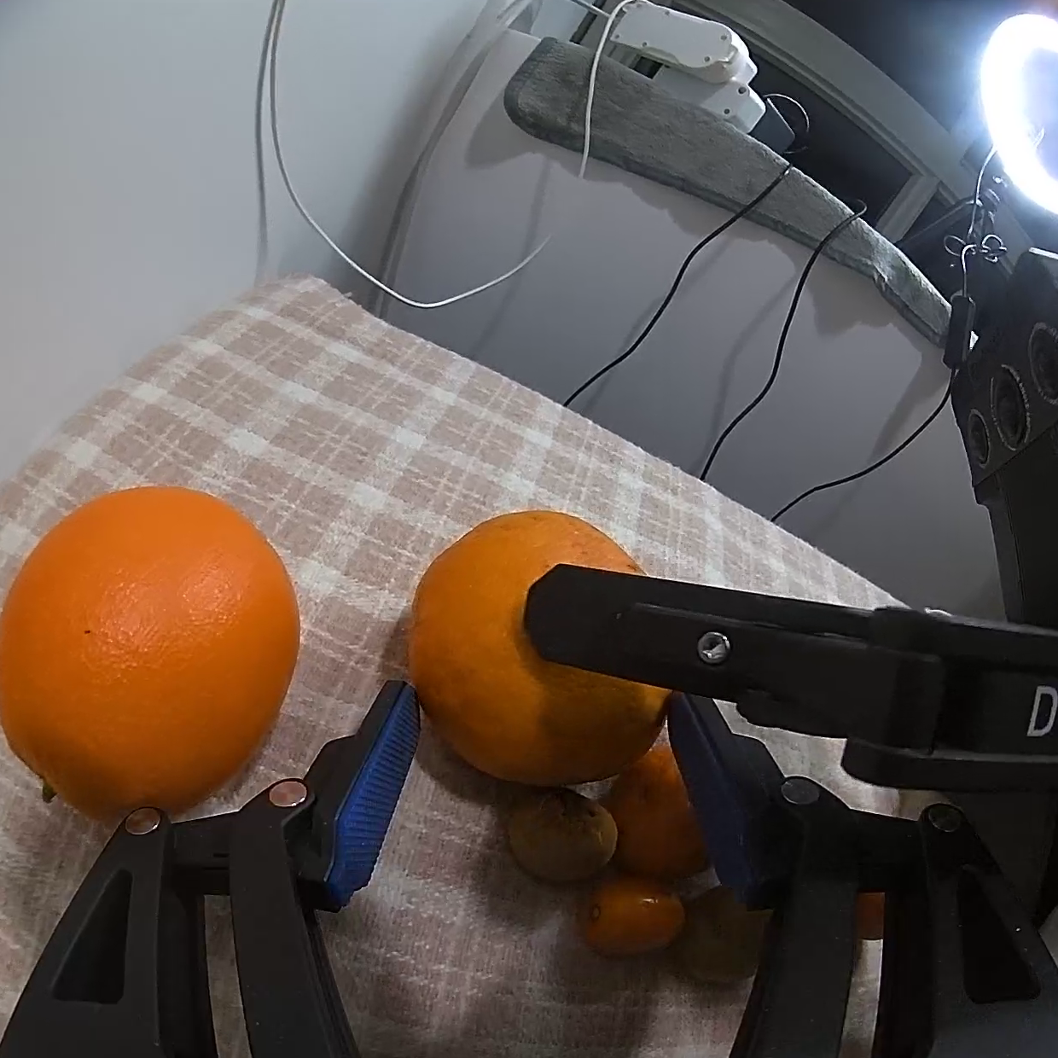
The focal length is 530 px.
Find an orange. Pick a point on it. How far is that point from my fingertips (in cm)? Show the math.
Where the fingertips would meet: at (544, 692), depth ~ 13.1 cm
Orange: at (523, 717), depth ~ 10.3 cm
Ahead = object depth - fingertip depth = 10.3 - 13.1 = -2.8 cm
Right of the fingertips ~ -0.4 cm
Down from the fingertips ~ -0.2 cm
Total distance = sqrt(ahead**2 + right**2 + down**2) = sqrt((-2.8)**2 + (-0.4)**2 + (-0.2)**2) = 2.8 cm
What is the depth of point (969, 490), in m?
0.432
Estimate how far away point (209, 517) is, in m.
0.090
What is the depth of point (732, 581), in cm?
23.7
